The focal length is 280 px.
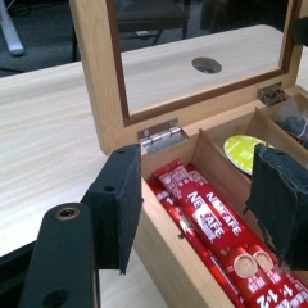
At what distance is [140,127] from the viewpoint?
0.21m

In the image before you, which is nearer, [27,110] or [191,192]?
[191,192]

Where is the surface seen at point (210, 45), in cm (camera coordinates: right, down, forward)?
(4.8, -9.1, 23.0)

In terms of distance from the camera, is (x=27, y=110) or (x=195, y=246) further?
(x=27, y=110)

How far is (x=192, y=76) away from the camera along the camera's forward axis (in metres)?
0.23

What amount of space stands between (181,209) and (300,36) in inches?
7.59

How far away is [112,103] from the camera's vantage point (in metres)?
0.20

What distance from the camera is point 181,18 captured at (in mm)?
204

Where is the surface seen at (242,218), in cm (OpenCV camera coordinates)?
(7.1, 5.2, 21.9)

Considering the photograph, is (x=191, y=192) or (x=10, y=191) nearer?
(x=191, y=192)

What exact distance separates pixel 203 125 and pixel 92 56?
0.350 ft

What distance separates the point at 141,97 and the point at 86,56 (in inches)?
1.90

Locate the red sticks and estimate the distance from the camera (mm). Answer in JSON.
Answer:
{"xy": [210, 225], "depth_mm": 194}

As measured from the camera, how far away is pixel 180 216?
20.8 centimetres

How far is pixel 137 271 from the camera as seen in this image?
8.86 inches

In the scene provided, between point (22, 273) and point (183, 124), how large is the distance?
0.604 feet

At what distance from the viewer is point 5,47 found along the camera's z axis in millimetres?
1571

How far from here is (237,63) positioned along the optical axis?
25.3 cm
